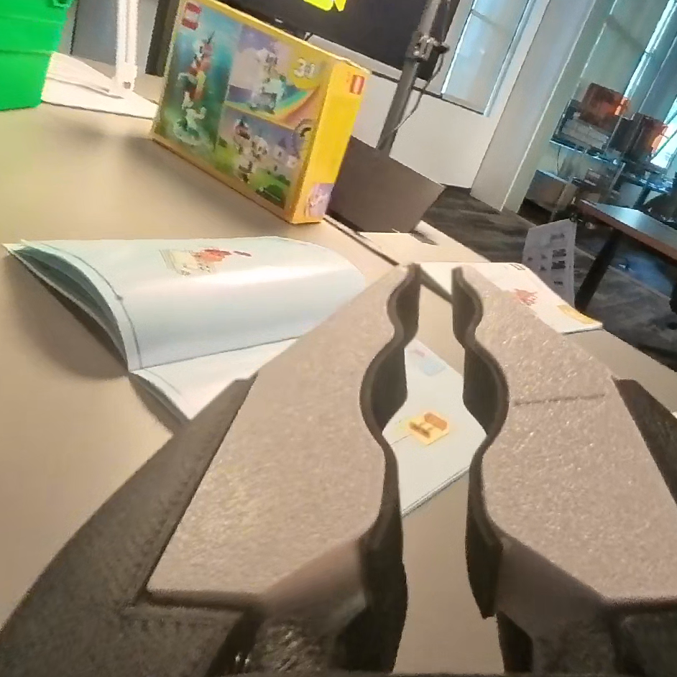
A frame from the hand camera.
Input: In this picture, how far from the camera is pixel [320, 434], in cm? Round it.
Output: Pixel [320, 434] sits about 9cm away.
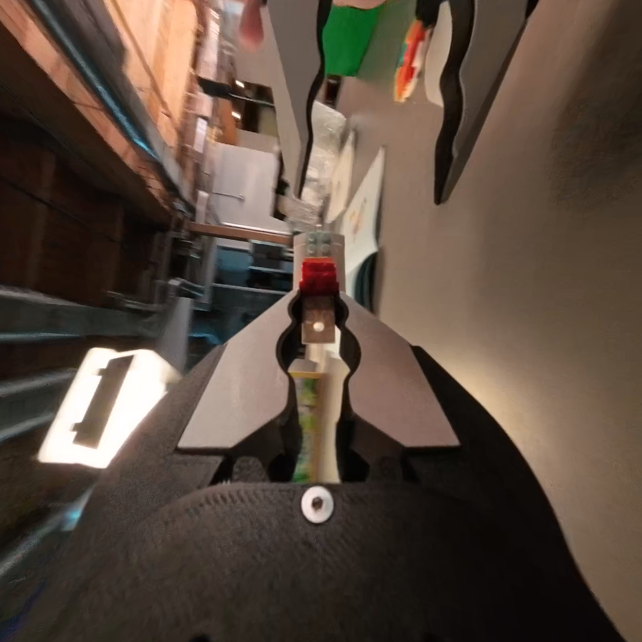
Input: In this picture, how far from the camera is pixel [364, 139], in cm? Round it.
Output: Pixel [364, 139] sits about 40cm away.
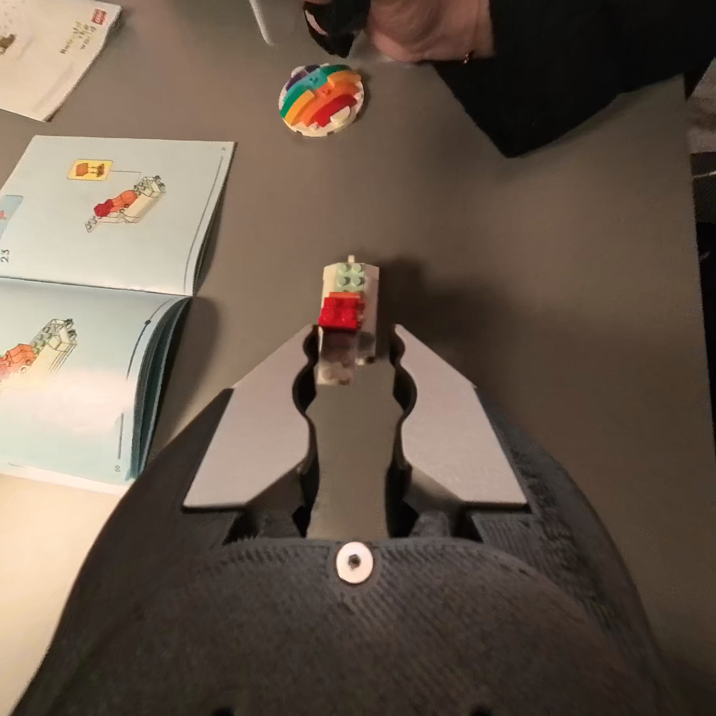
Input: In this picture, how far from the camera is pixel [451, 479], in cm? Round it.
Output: Pixel [451, 479] sits about 7cm away.
